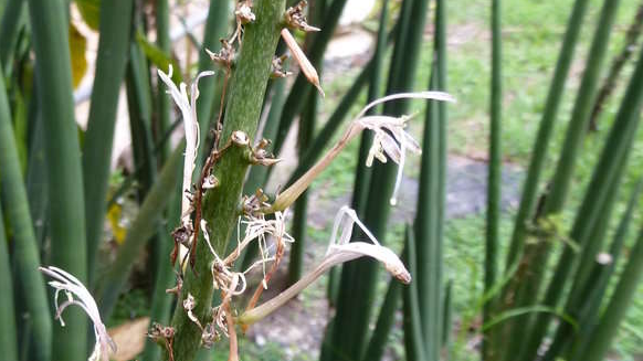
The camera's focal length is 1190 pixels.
Question: real length of the dried flower located at (189, 135)?
Options: 8.9 cm | 4.1 cm
Answer: 8.9 cm

